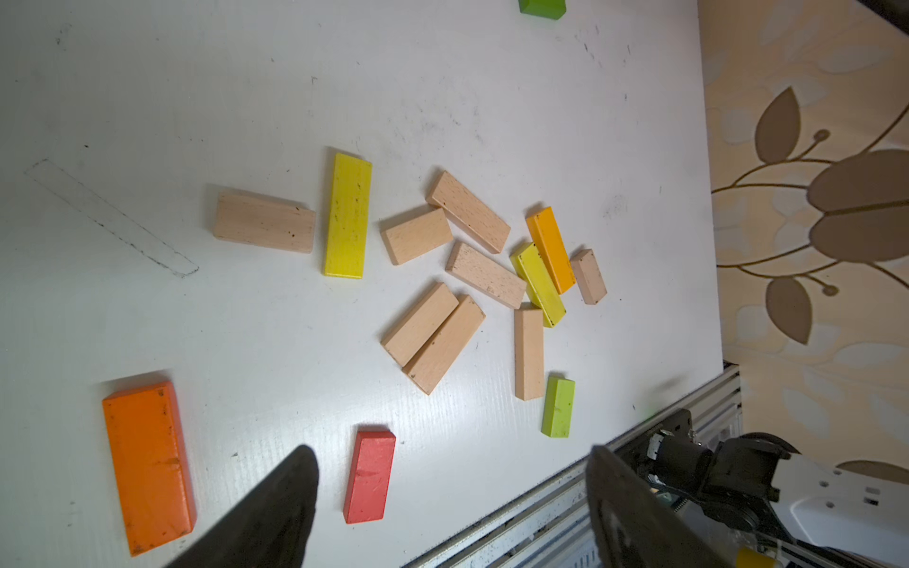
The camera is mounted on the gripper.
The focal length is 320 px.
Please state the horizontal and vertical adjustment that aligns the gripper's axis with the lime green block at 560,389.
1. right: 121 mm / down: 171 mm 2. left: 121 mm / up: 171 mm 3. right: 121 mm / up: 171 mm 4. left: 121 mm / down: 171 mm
1.
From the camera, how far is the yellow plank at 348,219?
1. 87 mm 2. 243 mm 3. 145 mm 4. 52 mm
2.
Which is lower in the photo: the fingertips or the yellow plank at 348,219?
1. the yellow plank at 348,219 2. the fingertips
2.
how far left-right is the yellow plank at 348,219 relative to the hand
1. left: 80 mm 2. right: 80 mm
1.
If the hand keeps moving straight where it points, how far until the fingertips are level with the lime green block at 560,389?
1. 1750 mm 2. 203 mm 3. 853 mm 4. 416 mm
2.
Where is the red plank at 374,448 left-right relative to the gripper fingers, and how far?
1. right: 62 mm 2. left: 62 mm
2.
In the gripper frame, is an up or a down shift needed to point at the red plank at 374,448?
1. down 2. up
1.
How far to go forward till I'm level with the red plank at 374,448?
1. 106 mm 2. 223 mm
1.
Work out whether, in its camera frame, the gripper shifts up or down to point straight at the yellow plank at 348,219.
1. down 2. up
2.
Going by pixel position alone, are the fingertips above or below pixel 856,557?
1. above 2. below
1.
